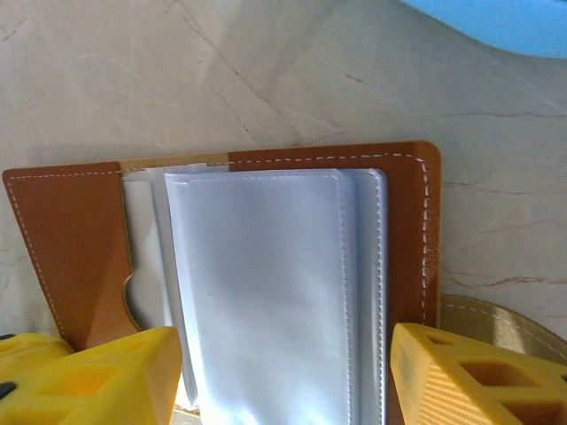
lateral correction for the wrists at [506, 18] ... right
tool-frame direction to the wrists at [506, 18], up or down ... up
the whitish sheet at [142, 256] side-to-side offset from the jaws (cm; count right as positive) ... -5
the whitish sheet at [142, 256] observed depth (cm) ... 12
